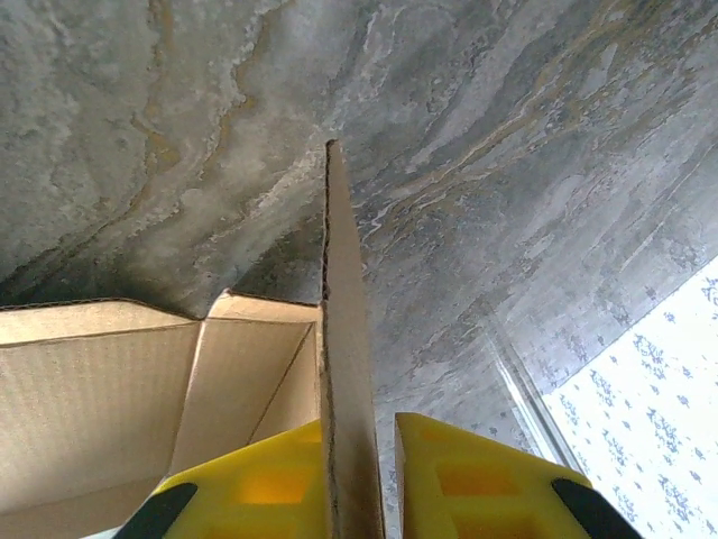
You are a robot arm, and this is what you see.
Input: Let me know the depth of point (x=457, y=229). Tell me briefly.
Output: The picture puts point (x=457, y=229) at a depth of 16.4 centimetres.
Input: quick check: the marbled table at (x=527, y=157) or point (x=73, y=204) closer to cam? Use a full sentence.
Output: Between the marbled table at (x=527, y=157) and point (x=73, y=204), the lens is nearest to point (x=73, y=204).
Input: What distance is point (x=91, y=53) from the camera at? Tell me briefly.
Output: The camera sees point (x=91, y=53) at a depth of 7.3 centimetres.
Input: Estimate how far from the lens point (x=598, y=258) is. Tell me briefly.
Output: Point (x=598, y=258) is at a depth of 24.3 centimetres.
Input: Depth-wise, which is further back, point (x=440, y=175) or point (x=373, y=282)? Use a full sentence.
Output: Checking point (x=440, y=175) against point (x=373, y=282), the farther from the camera turns out to be point (x=373, y=282).
